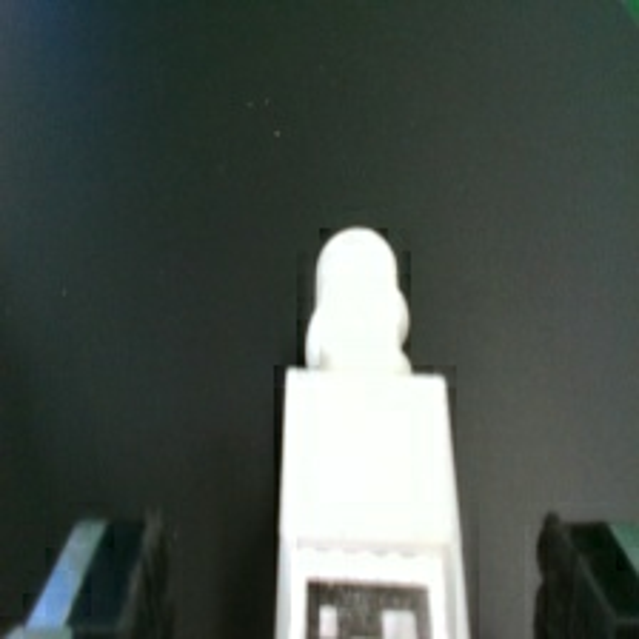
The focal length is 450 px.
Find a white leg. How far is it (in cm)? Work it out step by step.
Location: (369, 472)
Endpoints: (283, 433), (452, 433)
Size in pixels = 452 − 283 = 169 px
Real size ≈ 3.0 cm
Distance = focal length × real size / size in pixels = 450 × 3.0 / 169 = 8.0 cm
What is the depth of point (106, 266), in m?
0.132
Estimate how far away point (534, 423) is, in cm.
11.9
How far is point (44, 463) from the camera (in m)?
0.112
